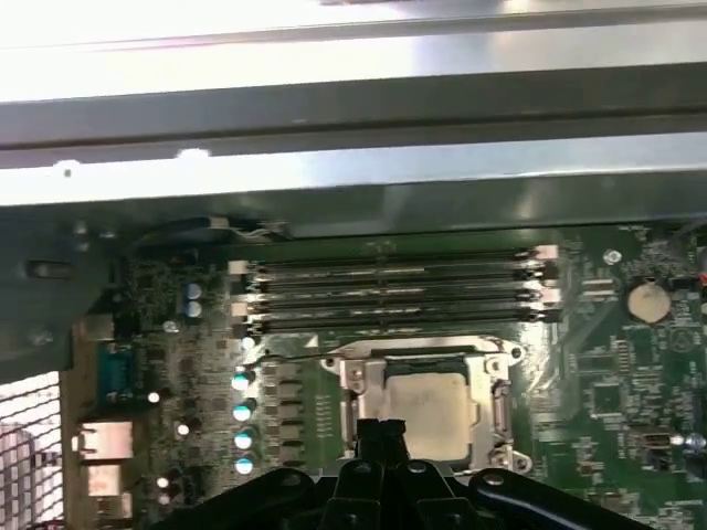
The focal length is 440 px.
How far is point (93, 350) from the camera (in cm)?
21.0
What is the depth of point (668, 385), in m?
0.22
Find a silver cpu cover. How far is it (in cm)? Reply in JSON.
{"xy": [350, 388], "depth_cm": 22.0}
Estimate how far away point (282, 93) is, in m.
0.08
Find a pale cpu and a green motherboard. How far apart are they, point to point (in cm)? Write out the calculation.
Pale cpu: at (439, 406), depth ≈ 21.4 cm
Green motherboard: at (602, 385), depth ≈ 22.0 cm
Difference in the image plane ≈ 8.5 cm
Depth difference = 22.0 - 21.4 = 0.6 cm
Distance = √(difference in the image plane² + depth difference²) = √(8.5² + 0.6²) = 8.5 cm
